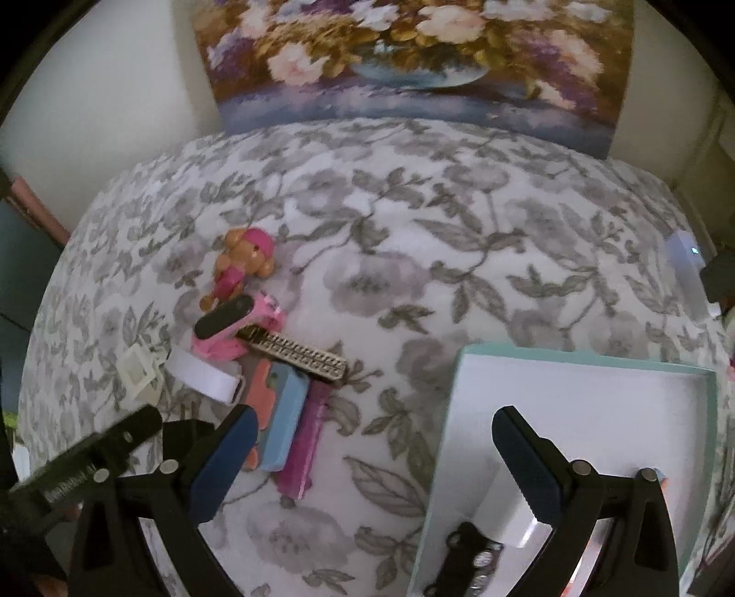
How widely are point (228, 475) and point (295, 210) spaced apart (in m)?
0.24

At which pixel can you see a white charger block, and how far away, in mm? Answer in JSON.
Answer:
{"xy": [510, 515], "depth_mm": 107}

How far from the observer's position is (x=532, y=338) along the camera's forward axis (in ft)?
0.60

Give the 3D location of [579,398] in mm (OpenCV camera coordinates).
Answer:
(149, 54, 159)

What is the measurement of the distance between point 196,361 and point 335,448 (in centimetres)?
10.7

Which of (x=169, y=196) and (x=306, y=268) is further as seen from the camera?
(x=169, y=196)

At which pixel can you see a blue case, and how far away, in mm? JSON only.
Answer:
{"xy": [290, 413], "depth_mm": 161}

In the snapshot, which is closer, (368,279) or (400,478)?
(400,478)

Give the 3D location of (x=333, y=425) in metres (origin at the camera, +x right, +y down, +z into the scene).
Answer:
(-0.026, 0.067, 0.178)

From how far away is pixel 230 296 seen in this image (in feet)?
0.65

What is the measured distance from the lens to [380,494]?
0.517ft

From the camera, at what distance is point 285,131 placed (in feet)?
1.07

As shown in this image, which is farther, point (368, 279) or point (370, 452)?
point (368, 279)

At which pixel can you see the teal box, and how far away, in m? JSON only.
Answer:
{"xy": [574, 358], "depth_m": 0.151}

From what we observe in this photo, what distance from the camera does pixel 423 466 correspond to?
0.16 meters

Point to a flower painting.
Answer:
(414, 55)

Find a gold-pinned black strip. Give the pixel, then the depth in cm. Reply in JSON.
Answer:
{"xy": [294, 354], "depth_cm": 17.6}

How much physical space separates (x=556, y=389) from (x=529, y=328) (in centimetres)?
5.0

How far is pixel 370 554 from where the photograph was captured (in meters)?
0.14

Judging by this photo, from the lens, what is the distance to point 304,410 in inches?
6.81

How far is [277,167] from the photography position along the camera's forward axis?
28.8 cm

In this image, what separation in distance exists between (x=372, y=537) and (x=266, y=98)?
1.703 ft
